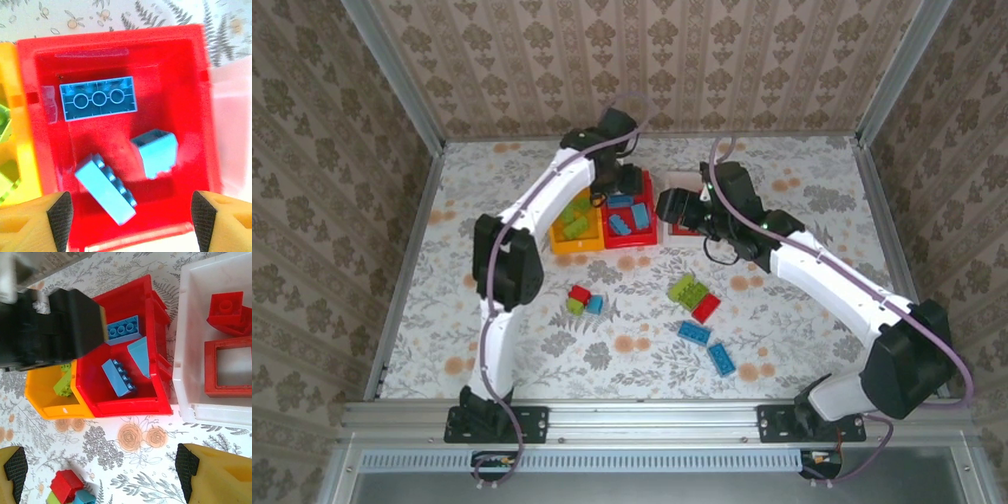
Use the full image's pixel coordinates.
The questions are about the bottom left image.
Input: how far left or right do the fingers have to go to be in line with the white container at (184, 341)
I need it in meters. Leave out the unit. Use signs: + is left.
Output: -0.093
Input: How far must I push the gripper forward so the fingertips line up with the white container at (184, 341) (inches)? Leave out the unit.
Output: 6.0
